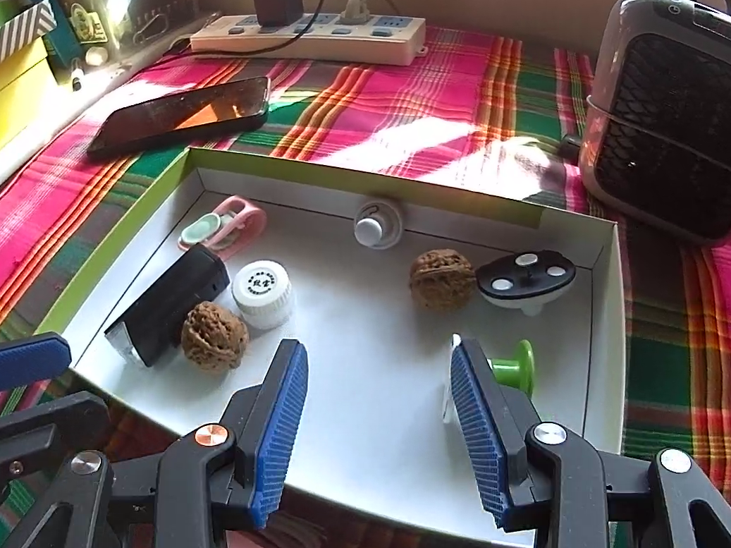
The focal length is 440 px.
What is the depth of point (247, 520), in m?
0.064
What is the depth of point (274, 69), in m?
0.395
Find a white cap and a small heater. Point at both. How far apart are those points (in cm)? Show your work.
White cap: pixel (263, 293), depth ≈ 18.7 cm
Small heater: pixel (686, 123), depth ≈ 17.3 cm
Gap in the image plane ≈ 22.3 cm
Depth gap = 18.7 - 17.3 = 1.4 cm
Total distance = sqrt(gap in the image plane^2 + depth gap^2) = sqrt(22.3^2 + 1.4^2) = 22.3 cm
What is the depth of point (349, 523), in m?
0.138
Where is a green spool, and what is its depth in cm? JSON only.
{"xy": [513, 366], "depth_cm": 14.9}
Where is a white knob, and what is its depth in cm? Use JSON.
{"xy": [377, 226], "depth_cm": 20.0}
